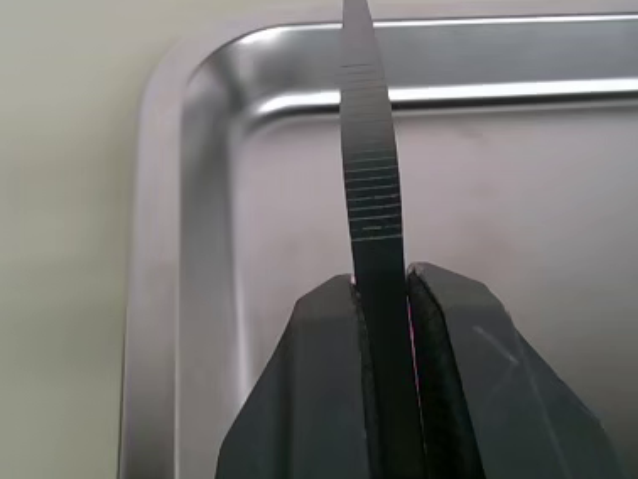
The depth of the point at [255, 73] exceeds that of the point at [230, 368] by 7.1 centimeters.
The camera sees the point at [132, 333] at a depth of 15.1 centimeters.
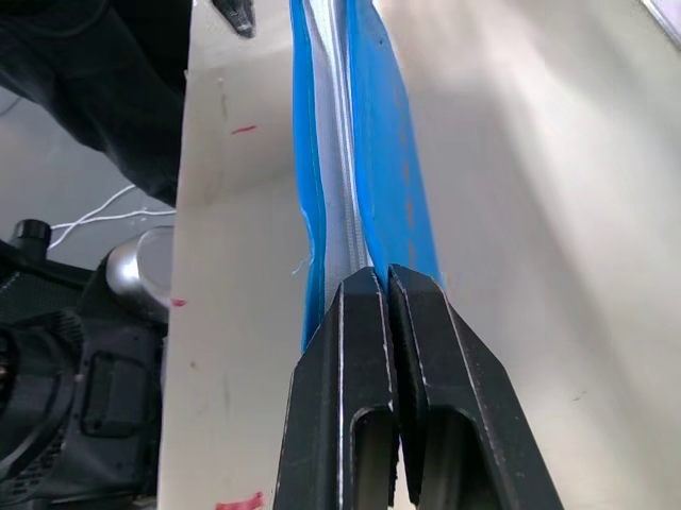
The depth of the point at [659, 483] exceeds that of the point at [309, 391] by 6.3 centimeters.
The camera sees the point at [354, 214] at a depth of 10.6 centimeters.
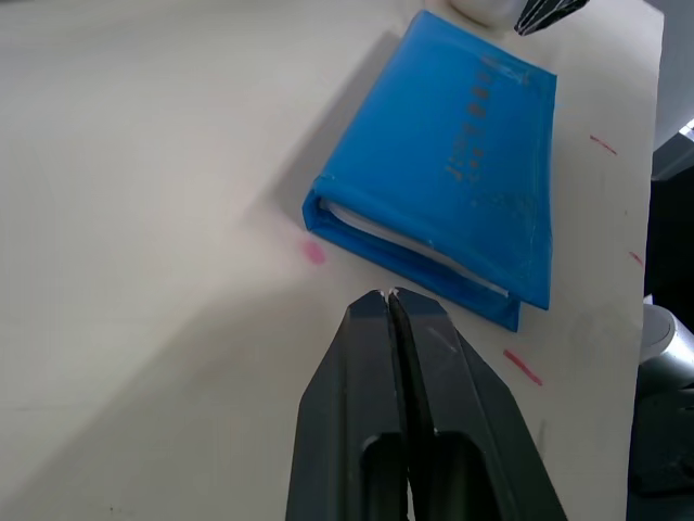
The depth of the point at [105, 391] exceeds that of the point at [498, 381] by 3.2 centimeters.
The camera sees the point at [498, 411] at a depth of 6.2 centimeters.
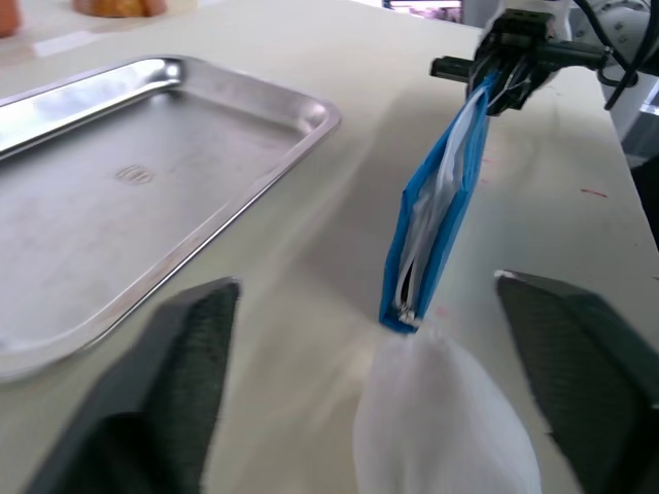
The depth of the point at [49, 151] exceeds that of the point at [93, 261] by 7.4 centimeters.
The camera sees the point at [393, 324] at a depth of 19.8 centimeters.
